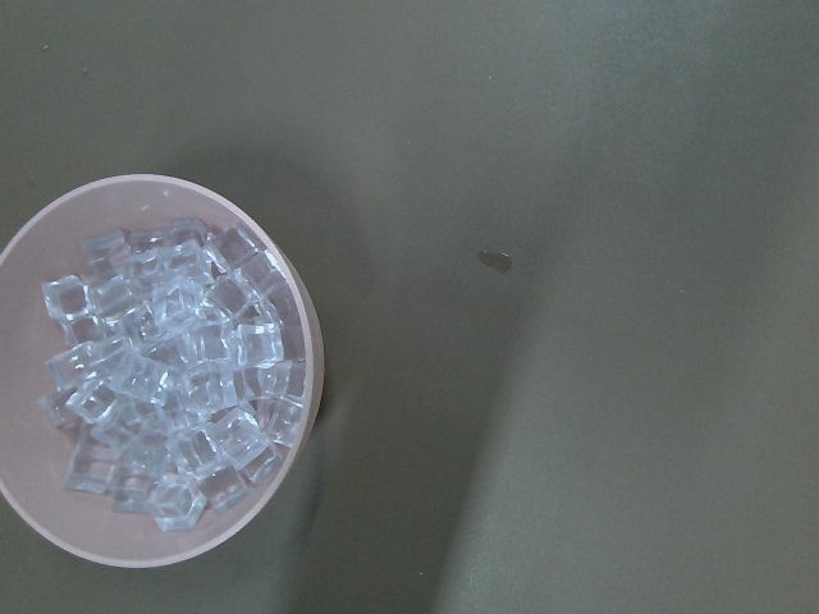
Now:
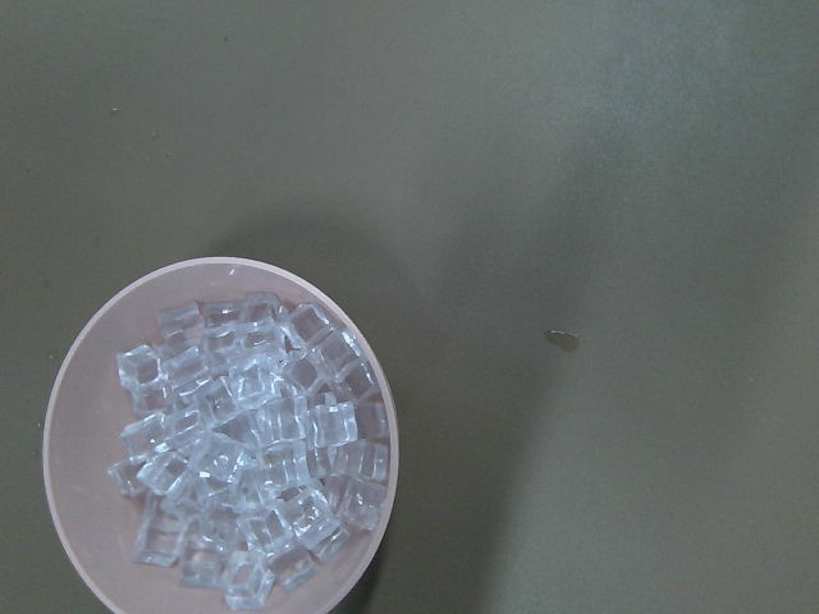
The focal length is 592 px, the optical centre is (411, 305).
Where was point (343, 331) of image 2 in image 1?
[267, 252]
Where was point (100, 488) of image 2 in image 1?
[31, 418]
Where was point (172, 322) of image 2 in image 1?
[97, 250]
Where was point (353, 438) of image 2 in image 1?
[279, 358]
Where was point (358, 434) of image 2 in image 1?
[285, 355]
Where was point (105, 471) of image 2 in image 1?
[36, 401]
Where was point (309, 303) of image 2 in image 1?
[232, 225]
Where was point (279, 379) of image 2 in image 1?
[206, 304]
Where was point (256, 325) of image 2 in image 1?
[180, 249]
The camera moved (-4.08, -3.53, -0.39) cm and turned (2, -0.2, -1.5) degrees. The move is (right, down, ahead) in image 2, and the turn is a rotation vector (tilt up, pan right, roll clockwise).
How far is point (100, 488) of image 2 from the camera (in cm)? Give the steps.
Match in image 1: (31, 418)
Lens distortion: small
With the camera's turn undone = (31, 418) rotated by (-2, 0.2, 1.5) degrees = (28, 429)
Parallax in x = 28 − 100 = -72 px
Pixels from centre = 28 − 411 = -383 px
Depth = (focal length × move right − pixels from centre × move ahead) ÷ parallax = (592 × (-4.08) − (-383) × (-0.39)) ÷ (-72) = (-2415.36 − 149.37) ÷ (-72) = -2564.73 ÷ (-72) = 35.6 cm
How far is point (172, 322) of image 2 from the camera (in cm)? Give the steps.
Match in image 1: (97, 250)
Lens distortion: small
With the camera's turn undone = (97, 250) rotated by (-2, 0.2, 1.5) degrees = (102, 263)
Parallax in x = 102 − 172 = -70 px
Pixels from centre = 102 − 411 = -309 px
Depth = (focal length × move right − pixels from centre × move ahead) ÷ parallax = (592 × (-4.08) − (-309) × (-0.39)) ÷ (-70) = (-2415.36 − 120.51) ÷ (-70) = -2535.87 ÷ (-70) = 36.2 cm
